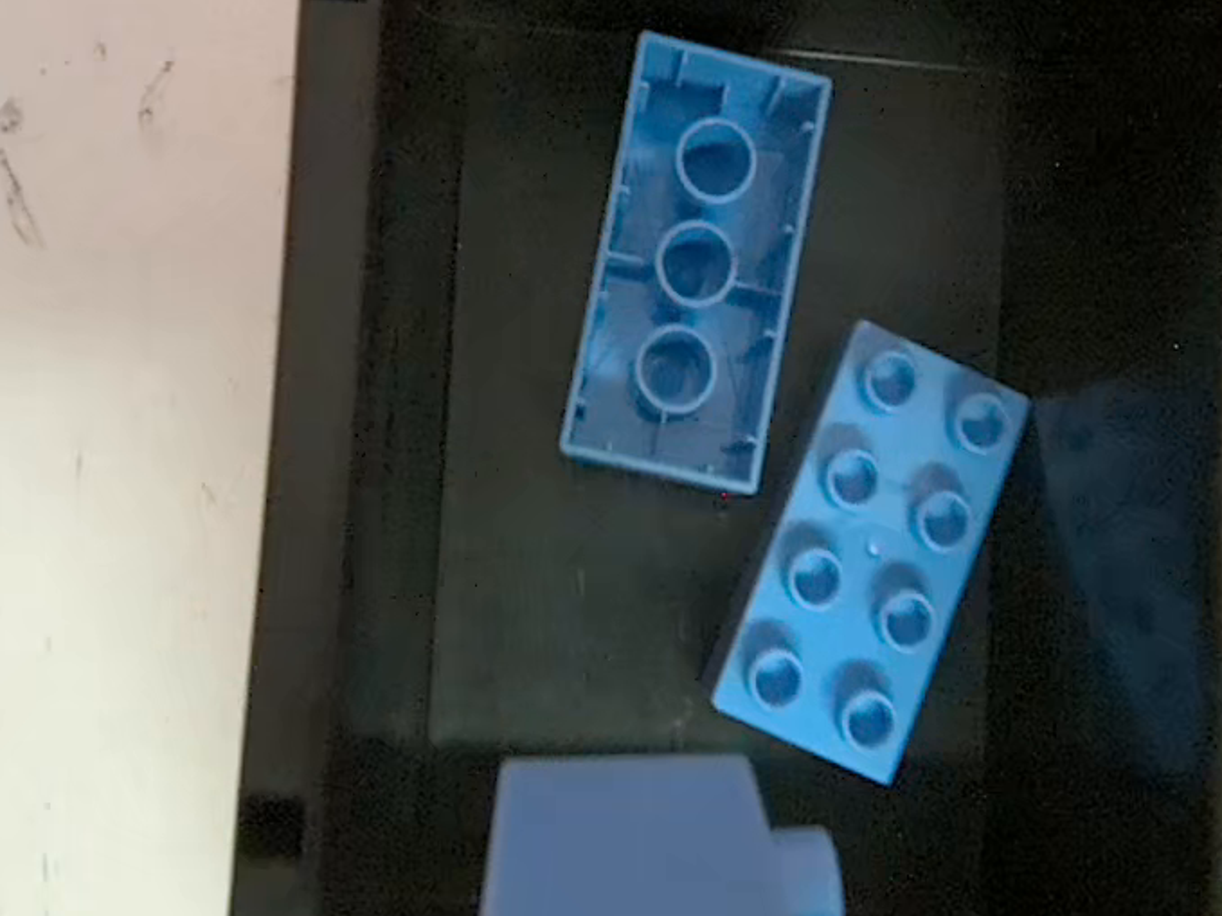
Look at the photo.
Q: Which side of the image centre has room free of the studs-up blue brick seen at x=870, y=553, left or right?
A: left
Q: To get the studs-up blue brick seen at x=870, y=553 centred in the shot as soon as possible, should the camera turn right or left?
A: right
